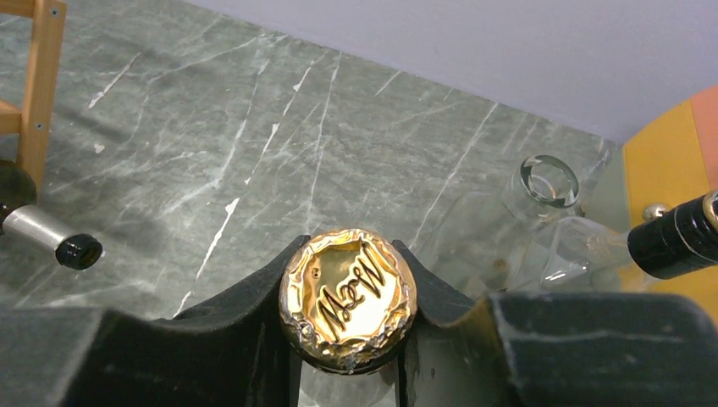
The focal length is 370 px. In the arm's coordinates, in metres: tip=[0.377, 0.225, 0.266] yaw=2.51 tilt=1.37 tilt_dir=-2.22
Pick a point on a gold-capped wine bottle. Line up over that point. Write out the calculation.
Gold-capped wine bottle: at (28, 224)
Spot straight below the gripper: (332, 338)
Gap right in the image ≈ -0.253 m
Gap up in the image ≈ 0.068 m
Image right, in the arm's axes = (cos(yaw), sin(yaw)) = (cos(2.51), sin(2.51)) = (-0.807, 0.590)
Image up, in the arm's axes = (-sin(yaw), cos(yaw)) = (-0.590, -0.807)
Move = gap right × image right + gap up × image up = -0.253 × (-0.807, 0.590) + 0.068 × (-0.590, -0.807) = (0.164, -0.204) m
Goal = tip + move = (0.377, 0.225) + (0.164, -0.204) = (0.541, 0.021) m
Length of the move = √(0.164² + (-0.204)²) = 0.262 m
Already lined up (within 0.02 m)? 0.262 ≥ 0.02, so no
